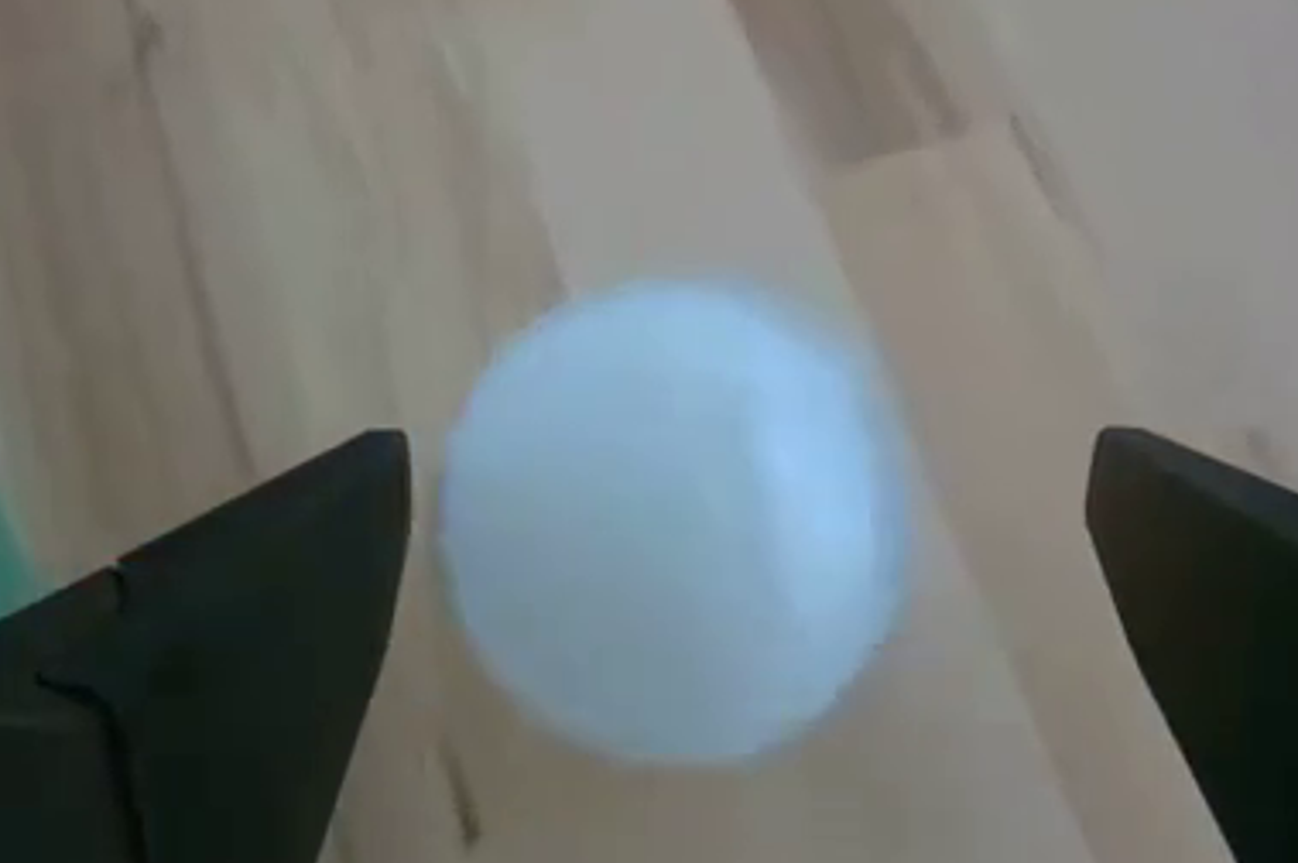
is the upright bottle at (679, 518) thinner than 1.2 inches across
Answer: No.
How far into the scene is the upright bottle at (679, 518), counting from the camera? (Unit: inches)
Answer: I'd say 4.0 inches.
